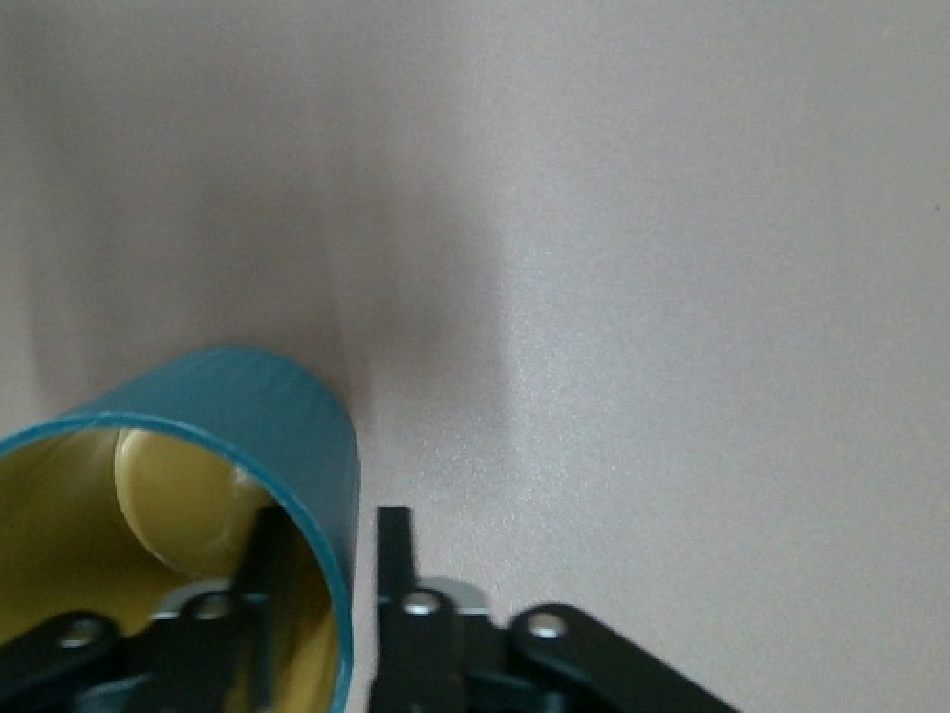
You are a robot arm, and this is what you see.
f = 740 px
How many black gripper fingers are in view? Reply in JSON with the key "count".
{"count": 2}

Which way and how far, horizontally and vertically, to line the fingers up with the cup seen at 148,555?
57 mm left, 26 mm down.

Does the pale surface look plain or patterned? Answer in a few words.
Plain, with a slight sheen

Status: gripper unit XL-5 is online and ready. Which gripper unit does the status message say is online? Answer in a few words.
XL-5

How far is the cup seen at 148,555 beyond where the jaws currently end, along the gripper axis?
48 mm.

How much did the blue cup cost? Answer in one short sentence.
I can't tell the cup's price from the photo.

